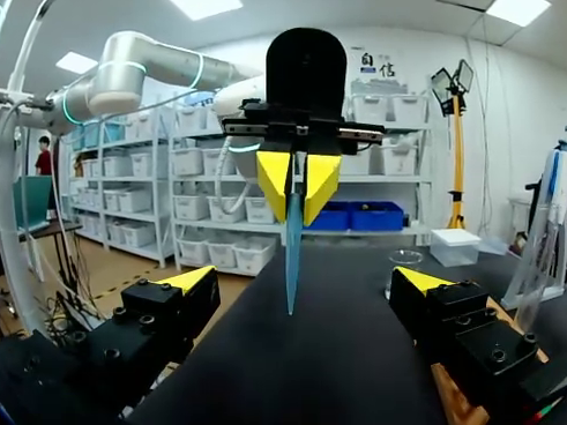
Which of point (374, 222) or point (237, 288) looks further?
point (237, 288)

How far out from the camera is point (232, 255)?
2.116 meters

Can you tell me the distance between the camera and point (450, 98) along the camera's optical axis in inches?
58.78

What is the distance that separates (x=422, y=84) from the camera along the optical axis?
1.939m

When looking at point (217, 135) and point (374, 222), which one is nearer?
point (374, 222)

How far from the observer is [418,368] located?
214 millimetres

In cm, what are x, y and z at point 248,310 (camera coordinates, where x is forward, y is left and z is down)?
(39.4, 6.1, 16.8)

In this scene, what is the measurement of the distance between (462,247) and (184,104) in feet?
9.945

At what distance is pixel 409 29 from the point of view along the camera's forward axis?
1.844 metres

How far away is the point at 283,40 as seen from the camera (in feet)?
0.515

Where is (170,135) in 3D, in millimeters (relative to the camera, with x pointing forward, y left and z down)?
(2138, 1133, -720)

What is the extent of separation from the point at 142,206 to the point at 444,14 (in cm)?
403.0

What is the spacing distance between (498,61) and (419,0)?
4.433 feet

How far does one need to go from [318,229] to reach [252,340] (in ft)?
5.192

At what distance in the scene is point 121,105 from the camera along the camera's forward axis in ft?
1.324

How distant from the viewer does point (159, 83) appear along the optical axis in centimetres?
266.2

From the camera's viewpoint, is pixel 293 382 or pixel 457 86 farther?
pixel 457 86

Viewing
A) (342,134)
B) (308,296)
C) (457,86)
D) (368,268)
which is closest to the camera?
(342,134)

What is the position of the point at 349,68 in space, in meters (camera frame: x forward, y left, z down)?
(2.108, -0.653, -1.458)

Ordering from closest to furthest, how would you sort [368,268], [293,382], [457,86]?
[293,382], [368,268], [457,86]

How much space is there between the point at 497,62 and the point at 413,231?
2.389 meters

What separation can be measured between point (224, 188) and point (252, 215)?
0.655m

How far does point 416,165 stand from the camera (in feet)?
6.555
